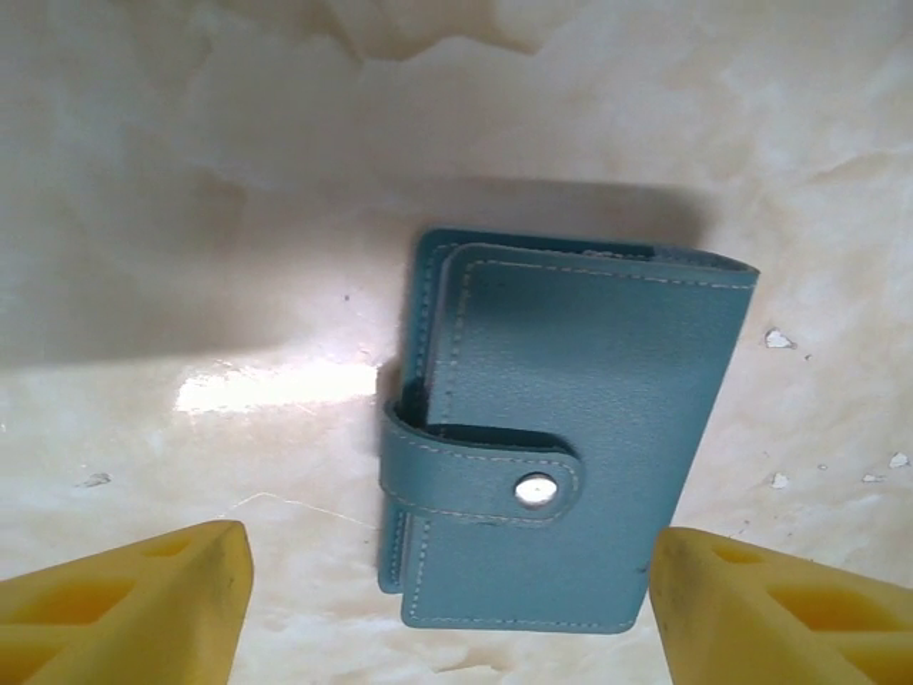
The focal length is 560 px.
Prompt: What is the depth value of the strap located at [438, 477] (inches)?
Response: Somewhere near 4.9 in.

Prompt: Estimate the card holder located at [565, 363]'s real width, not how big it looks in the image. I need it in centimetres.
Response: About 7.5 cm, judging by the image.

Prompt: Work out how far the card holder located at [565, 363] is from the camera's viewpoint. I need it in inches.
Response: It's about 4.7 in away.

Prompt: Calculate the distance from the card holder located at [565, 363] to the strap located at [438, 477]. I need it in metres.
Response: I'd say 0.038 m.

